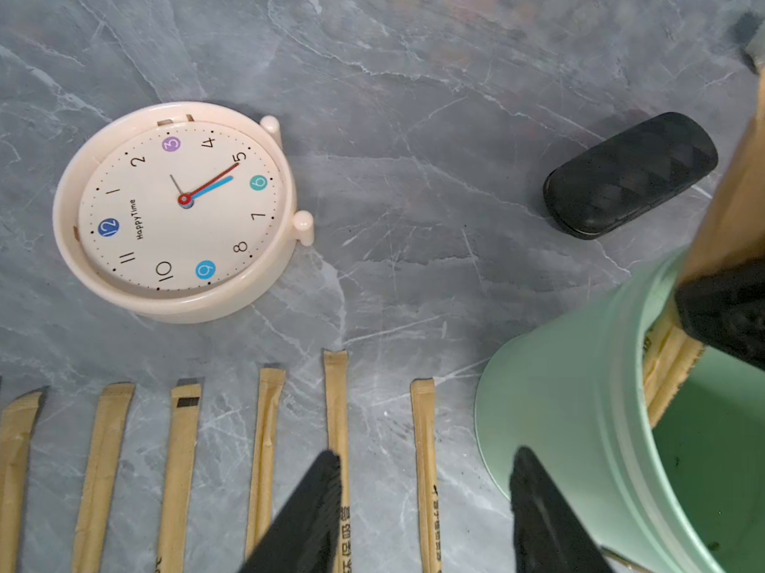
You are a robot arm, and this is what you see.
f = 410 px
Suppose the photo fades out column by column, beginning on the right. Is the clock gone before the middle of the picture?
no
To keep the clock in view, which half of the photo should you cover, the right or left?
right
